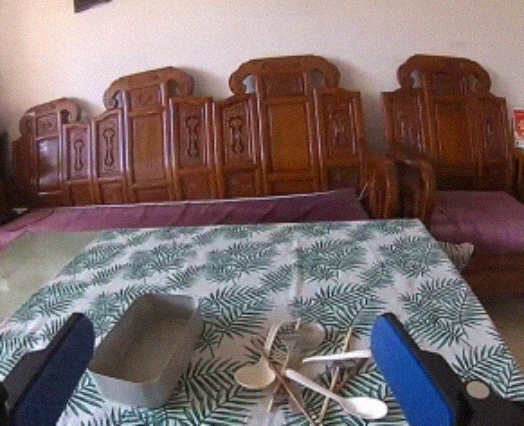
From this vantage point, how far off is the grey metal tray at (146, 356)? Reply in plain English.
About 49 cm from the camera.
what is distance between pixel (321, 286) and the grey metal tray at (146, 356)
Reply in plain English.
Somewhere around 35 cm.
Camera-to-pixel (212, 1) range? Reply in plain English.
146 cm, roughly.
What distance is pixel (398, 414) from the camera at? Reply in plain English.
Roughly 35 cm from the viewpoint.
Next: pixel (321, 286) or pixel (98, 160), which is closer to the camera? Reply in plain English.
Closer: pixel (321, 286)
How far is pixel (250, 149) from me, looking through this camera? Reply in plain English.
Estimated at 159 cm.
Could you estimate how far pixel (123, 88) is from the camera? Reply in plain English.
It's 162 cm away.
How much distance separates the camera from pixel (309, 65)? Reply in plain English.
Estimated at 148 cm.
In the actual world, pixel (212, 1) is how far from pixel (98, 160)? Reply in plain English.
Just about 104 cm.
